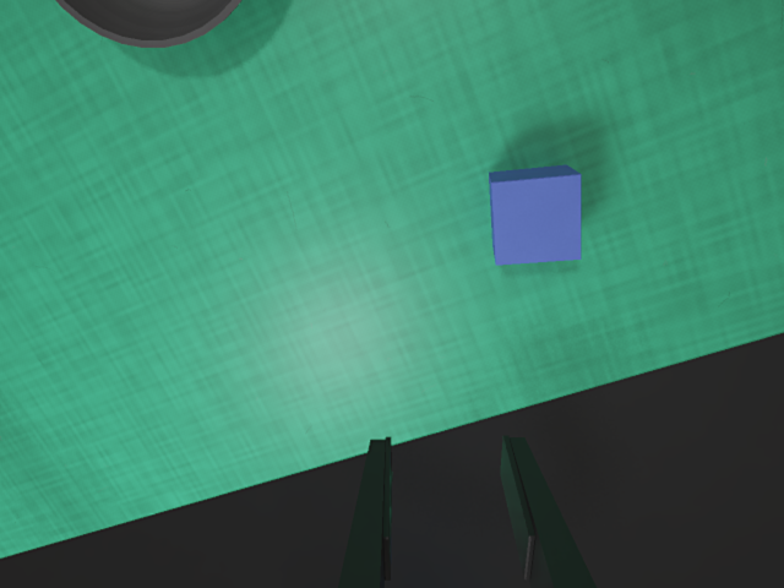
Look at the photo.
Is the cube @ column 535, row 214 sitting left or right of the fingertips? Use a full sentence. The cube @ column 535, row 214 lies to the gripper's right.
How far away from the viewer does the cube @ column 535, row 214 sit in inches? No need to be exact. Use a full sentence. Measured from the camera, the cube @ column 535, row 214 is 9 inches away.
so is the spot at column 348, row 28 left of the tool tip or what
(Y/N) Y
